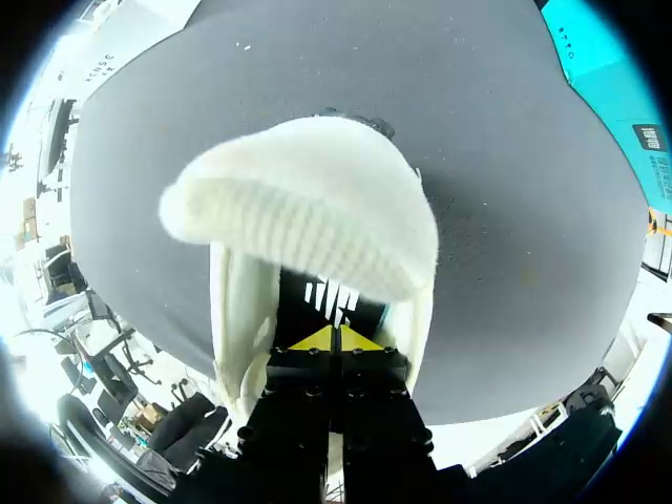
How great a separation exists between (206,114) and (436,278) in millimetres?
215

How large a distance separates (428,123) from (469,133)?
0.03 metres

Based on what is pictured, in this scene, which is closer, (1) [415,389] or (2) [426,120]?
(2) [426,120]

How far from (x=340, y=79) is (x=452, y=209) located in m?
0.11

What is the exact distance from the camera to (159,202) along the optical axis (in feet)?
0.51

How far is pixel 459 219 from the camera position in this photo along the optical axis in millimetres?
131

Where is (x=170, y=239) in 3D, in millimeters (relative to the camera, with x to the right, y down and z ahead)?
(-155, -7, 164)

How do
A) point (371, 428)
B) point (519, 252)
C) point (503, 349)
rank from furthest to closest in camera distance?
point (503, 349) > point (519, 252) > point (371, 428)

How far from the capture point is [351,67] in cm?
11.2

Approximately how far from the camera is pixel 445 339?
154 mm

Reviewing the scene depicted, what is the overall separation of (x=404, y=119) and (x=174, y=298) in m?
0.26

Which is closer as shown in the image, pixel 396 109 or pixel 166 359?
pixel 396 109

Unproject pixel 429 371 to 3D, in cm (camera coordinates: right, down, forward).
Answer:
(8.3, 11.1, 16.5)

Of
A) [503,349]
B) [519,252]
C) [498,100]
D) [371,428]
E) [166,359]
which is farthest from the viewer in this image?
[166,359]

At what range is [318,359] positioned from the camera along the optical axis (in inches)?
2.90

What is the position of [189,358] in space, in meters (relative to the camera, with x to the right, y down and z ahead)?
(-0.185, 0.139, 0.207)

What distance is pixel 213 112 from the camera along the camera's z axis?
0.427ft

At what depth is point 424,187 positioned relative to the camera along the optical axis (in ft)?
0.42

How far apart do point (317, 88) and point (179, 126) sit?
0.415 feet

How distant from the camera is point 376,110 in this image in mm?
119

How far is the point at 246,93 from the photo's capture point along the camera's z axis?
4.89 inches

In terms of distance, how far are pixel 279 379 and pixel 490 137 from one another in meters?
0.18

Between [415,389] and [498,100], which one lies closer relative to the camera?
[498,100]
